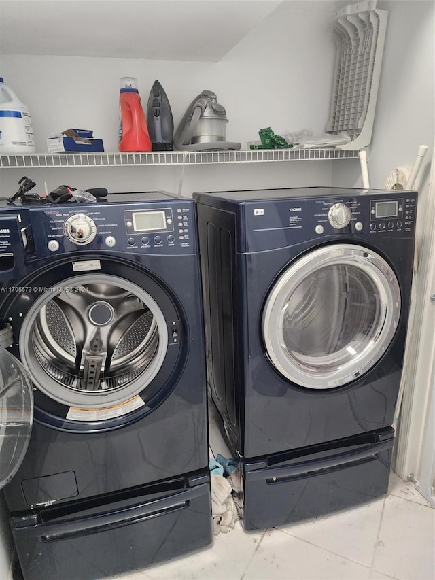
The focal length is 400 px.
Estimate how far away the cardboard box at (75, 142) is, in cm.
165.1
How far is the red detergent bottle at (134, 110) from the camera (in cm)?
174.5
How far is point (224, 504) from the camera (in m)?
1.69
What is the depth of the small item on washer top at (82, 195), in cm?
128.4
